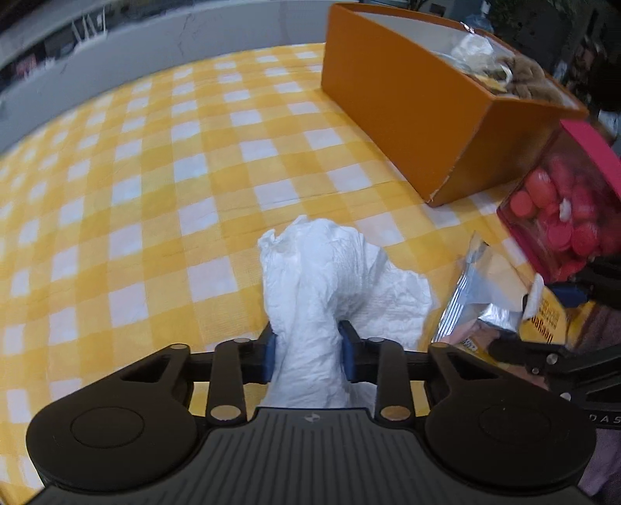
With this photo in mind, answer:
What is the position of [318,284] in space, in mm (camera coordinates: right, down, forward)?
(4, 11, 132)

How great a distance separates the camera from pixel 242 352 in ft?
0.32

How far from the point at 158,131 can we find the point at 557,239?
39.2 cm

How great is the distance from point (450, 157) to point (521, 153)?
107 mm

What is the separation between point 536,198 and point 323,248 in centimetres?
20.0

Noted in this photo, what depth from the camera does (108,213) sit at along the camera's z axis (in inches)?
7.80

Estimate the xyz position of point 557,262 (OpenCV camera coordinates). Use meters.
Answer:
(0.215, 0.002, 0.182)

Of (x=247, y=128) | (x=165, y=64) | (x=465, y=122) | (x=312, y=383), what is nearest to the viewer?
(x=312, y=383)

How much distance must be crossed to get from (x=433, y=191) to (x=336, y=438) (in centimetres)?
20.6

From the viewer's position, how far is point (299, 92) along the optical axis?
0.976 ft

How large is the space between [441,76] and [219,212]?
0.19 meters

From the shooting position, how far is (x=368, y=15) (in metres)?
0.23

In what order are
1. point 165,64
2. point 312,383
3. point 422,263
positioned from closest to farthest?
1. point 312,383
2. point 422,263
3. point 165,64

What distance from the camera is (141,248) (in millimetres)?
186

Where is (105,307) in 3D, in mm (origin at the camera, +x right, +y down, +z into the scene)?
(-141, 33, 161)

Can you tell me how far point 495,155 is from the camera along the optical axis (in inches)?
7.54

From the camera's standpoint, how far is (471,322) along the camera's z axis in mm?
146

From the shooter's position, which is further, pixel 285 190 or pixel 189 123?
pixel 189 123

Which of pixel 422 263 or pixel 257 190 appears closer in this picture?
pixel 422 263

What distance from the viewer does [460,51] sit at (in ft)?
0.87

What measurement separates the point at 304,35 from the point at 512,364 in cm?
175.9

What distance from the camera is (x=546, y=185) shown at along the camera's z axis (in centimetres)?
17.7

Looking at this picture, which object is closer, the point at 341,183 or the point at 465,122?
the point at 465,122
